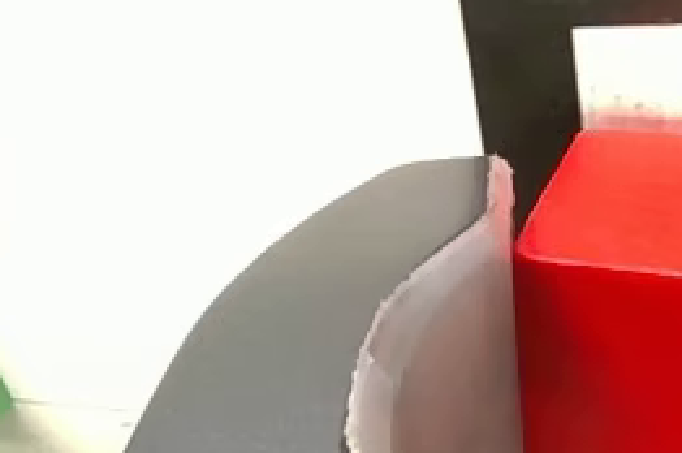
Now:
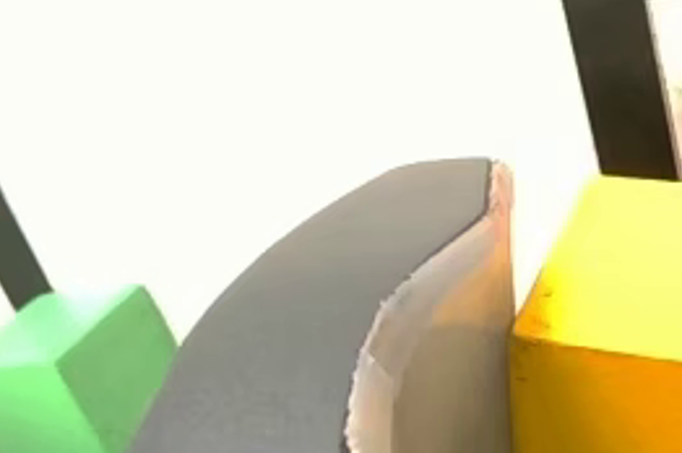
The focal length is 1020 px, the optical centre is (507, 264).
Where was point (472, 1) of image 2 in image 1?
[350, 1]
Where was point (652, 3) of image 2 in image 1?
[578, 35]
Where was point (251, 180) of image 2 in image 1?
[70, 180]
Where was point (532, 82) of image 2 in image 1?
[420, 109]
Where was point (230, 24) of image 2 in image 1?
out of view
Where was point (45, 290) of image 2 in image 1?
out of view
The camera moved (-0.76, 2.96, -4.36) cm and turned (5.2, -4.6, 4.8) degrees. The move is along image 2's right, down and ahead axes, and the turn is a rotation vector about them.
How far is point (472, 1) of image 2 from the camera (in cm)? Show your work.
Same point in image 1: (350, 1)
Lens distortion: small
With the camera's turn undone = (350, 1) rotated by (-5.2, 4.6, -4.8) degrees = (418, 110)
Parallax in y = 110 − 1 = 109 px
Pixels from centre = 110 − 264 = -154 px
Depth = (focal length × move down − pixels from centre × move ahead) / parallax = (1020 × 2.96 − (-154) × (-4.36)) / 109 = (3019.2 − 671.44) / 109 = 2347.76 / 109 = 21.5 cm
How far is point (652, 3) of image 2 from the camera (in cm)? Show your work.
Same point in image 1: (578, 35)
Lens distortion: small
With the camera's turn undone = (578, 35) rotated by (-5.2, 4.6, -4.8) degrees = (644, 121)
Parallax in y = 121 − 3 = 118 px
Pixels from centre = 121 − 264 = -143 px
Depth = (focal length × move down − pixels from centre × move ahead) / parallax = (1020 × 2.96 − (-143) × (-4.36)) / 118 = (3019.2 − 623.48) / 118 = 2395.72 / 118 = 20.3 cm
